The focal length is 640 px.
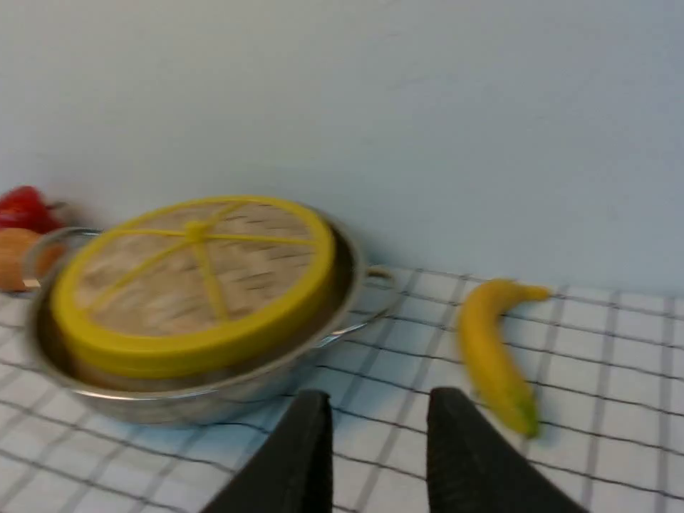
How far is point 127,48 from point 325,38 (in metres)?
0.205

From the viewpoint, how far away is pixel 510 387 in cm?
48.1

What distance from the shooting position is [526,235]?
0.617 metres

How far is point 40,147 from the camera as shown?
743 mm

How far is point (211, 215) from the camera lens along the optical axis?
22.63 inches

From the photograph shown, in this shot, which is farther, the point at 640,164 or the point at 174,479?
the point at 640,164

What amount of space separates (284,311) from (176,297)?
83 millimetres

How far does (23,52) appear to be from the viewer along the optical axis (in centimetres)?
67.8

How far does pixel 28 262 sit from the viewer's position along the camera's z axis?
2.075 feet

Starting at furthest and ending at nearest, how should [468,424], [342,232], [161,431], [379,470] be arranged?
[342,232]
[161,431]
[379,470]
[468,424]

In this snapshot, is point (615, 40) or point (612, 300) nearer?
point (615, 40)

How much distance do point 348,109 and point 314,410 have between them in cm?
52.5

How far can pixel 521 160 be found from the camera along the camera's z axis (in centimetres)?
57.8

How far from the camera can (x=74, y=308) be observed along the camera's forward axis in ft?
1.643

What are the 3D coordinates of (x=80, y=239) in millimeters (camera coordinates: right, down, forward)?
(-304, -19, 761)

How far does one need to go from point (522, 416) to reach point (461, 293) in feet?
0.588

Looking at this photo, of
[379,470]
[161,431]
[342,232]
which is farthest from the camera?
[342,232]

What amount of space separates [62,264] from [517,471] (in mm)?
568

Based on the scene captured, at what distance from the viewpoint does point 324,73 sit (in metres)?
0.592

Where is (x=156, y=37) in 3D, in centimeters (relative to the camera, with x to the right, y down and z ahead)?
(-17.5, -20.7, 62.3)

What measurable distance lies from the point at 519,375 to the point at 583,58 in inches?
10.10

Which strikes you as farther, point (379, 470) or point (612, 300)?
point (612, 300)

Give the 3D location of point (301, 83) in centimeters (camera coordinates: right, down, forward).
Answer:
(-3.8, -16.1, 60.4)
